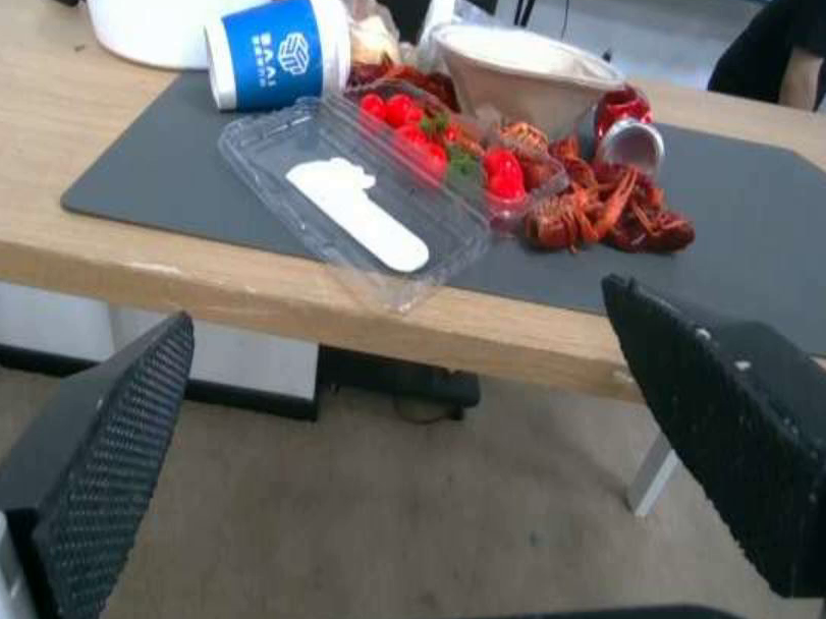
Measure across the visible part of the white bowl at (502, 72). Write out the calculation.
Real size ≈ 14.3 cm
Edges: (444, 55), (596, 102)
Size in pixels = sqrt((596 - 444)^2 + (102 - 55)^2) = 159 px
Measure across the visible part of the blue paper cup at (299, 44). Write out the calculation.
Real size ≈ 12.4 cm
Edges: (209, 72), (349, 30)
Size in pixels = sqrt((349 - 209)^2 + (72 - 30)^2) = 146 px
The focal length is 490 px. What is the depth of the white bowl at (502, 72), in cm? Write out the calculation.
Depth = focal length * real size / size in pixels = 490 * 14.3 / 159 = 44.1 cm
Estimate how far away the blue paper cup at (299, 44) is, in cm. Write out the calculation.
Depth = focal length * real size / size in pixels = 490 * 12.4 / 146 = 41.6 cm
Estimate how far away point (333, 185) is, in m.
0.35
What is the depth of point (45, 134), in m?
0.35
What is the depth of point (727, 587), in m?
1.06
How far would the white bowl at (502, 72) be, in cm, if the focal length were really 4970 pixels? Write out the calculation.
Depth = focal length * real size / size in pixels = 4970 * 14.3 / 159 = 447.0 cm
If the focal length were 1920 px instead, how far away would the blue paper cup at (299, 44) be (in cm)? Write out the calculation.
Depth = focal length * real size / size in pixels = 1920 * 12.4 / 146 = 163.1 cm
